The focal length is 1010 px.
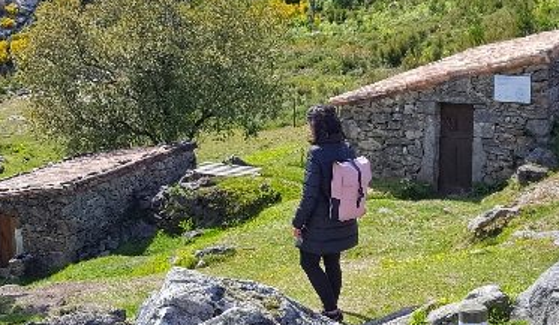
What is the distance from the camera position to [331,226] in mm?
10393

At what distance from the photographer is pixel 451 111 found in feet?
68.9

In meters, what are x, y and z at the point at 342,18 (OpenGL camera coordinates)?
(2.93, 6.69, -47.13)

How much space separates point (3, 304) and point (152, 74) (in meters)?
11.3

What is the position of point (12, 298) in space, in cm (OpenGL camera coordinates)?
(-442, -226, -1664)

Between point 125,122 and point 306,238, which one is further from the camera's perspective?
point 125,122

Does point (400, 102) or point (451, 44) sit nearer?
point (400, 102)

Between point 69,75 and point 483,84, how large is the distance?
38.0 ft

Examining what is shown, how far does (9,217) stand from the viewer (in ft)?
71.0

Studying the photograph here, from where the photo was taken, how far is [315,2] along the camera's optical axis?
5130 cm

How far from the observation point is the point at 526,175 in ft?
62.4

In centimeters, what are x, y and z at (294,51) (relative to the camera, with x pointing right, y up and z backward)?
(62, 461, -4212)

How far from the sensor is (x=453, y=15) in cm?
3732

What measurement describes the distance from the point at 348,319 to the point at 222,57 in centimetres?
1580

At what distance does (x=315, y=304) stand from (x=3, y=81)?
39.5 metres

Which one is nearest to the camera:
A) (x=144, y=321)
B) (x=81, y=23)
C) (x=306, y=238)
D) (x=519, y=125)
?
(x=144, y=321)

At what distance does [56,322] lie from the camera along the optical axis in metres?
10.2

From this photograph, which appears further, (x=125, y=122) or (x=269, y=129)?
(x=269, y=129)

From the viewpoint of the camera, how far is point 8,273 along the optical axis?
21201 millimetres

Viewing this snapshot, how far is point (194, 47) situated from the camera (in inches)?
1049

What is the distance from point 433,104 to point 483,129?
1.16 m

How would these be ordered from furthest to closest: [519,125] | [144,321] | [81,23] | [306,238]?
[81,23]
[519,125]
[306,238]
[144,321]

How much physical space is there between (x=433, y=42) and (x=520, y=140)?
49.6 feet
